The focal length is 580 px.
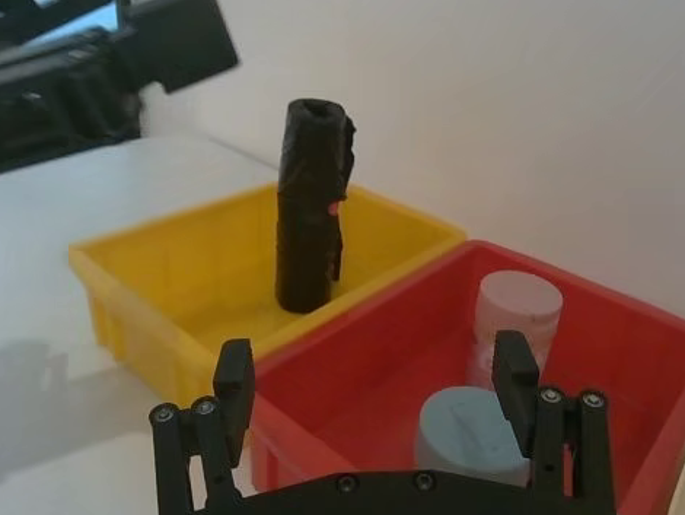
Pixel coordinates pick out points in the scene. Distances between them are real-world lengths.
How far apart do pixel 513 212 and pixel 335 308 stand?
23.7 centimetres

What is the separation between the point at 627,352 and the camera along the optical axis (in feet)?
1.218

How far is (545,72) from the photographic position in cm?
44.0

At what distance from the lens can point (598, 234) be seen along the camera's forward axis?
45.8 centimetres

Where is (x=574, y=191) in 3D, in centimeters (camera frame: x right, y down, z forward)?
(18.9, -5.3, 46.0)

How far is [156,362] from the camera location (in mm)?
346

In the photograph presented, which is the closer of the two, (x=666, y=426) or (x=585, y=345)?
(x=666, y=426)

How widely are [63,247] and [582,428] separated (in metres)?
0.478

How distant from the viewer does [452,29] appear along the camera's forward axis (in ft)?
1.584

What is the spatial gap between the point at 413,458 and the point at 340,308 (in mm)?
96

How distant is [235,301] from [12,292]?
171mm

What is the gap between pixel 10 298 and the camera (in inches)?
17.24

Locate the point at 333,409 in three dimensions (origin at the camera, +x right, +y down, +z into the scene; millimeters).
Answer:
(-6, 91, 351)

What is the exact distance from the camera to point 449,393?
262mm

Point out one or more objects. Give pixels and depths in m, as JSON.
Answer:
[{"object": "garbage bag", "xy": [314, 206], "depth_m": 0.402}]

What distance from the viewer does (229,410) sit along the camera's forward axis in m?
0.154

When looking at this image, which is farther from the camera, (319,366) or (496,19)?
(496,19)

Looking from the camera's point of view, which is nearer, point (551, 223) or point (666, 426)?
point (666, 426)
